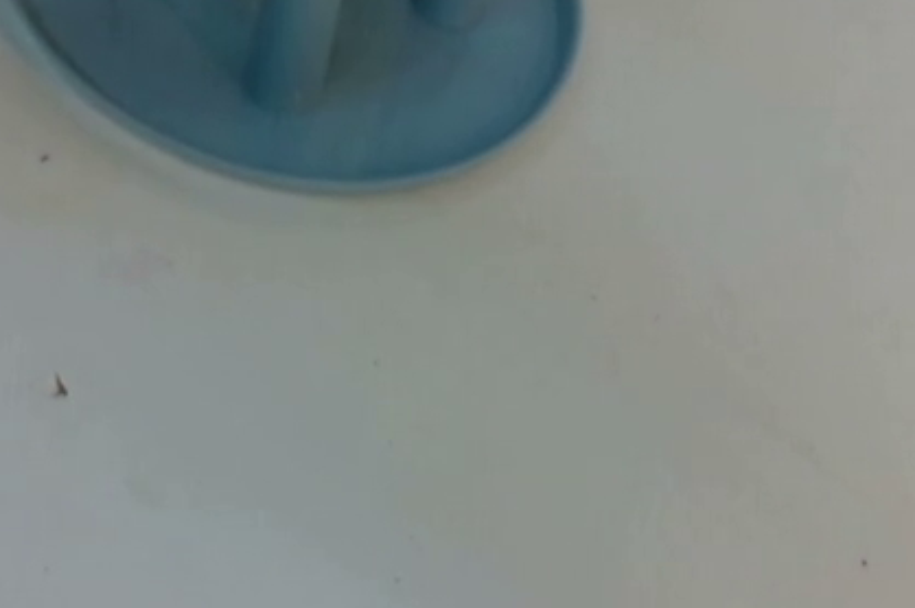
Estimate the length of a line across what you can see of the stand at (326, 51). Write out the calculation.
True span ≈ 17.1 cm
Edges: (42, 51), (574, 51)
Span in the image = 574 - 42 = 532 px
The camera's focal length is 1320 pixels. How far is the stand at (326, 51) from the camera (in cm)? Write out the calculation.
Depth = focal length · true span / span in the image = 1320 · 17.1 / 532 = 42.4 cm
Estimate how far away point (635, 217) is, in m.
0.420
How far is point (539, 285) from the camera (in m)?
0.398
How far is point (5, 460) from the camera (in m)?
0.332
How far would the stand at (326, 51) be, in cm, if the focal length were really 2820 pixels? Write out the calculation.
Depth = focal length · true span / span in the image = 2820 · 17.1 / 532 = 90.6 cm
